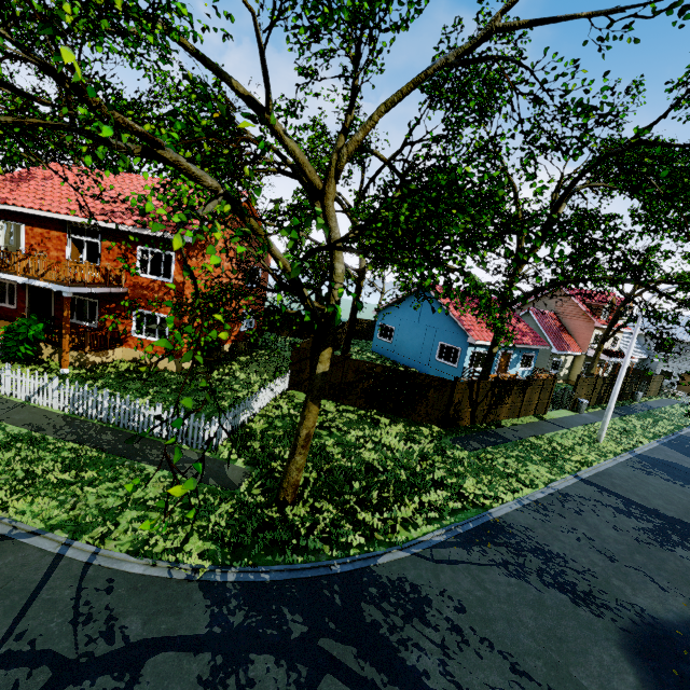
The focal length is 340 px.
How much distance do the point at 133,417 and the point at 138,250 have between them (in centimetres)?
897

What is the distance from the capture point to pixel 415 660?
6109mm

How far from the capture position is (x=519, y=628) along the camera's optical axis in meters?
7.10

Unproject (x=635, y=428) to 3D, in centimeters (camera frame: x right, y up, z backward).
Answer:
(1967, -566, -2336)

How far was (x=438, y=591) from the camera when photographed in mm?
7633

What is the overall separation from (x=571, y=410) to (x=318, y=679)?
2552 cm

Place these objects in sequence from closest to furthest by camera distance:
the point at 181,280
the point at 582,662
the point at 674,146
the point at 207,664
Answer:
the point at 207,664 → the point at 582,662 → the point at 674,146 → the point at 181,280

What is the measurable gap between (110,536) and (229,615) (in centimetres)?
331

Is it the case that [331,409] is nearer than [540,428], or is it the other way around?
[331,409]

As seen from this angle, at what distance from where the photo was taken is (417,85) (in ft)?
24.5

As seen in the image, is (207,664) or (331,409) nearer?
(207,664)

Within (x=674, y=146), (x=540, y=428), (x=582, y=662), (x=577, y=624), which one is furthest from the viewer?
(x=540, y=428)

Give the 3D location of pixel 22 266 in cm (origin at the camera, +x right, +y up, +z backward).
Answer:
(-1345, 326, -1438)

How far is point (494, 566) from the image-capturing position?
866 centimetres

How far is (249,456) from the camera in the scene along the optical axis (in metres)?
11.4

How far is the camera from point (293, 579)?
287 inches

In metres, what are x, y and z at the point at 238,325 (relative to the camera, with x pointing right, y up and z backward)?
(-7.03, 1.32, -22.84)

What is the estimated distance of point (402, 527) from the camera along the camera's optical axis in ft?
31.2

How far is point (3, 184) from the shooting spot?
18.5m

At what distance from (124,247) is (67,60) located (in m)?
17.2

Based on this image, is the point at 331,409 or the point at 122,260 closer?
the point at 122,260

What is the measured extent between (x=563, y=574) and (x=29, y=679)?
10870mm

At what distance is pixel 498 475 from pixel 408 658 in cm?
850
